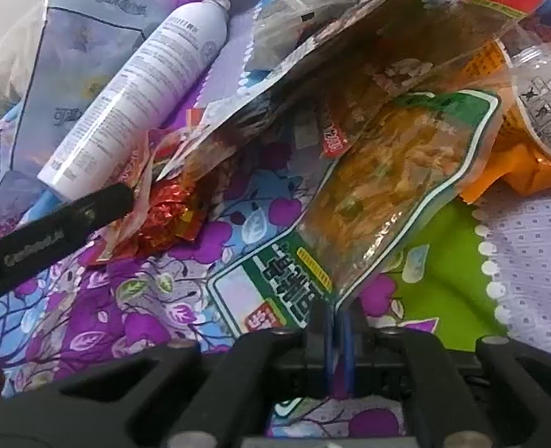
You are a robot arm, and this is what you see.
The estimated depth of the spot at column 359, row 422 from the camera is 6.1 inches.
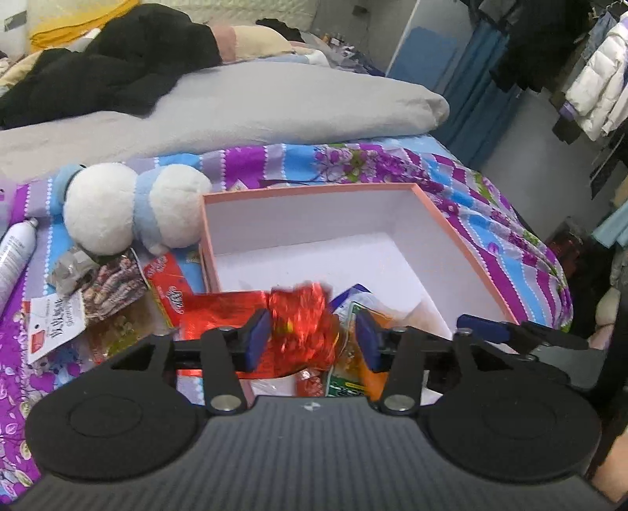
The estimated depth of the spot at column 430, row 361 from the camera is 3.5 inches.
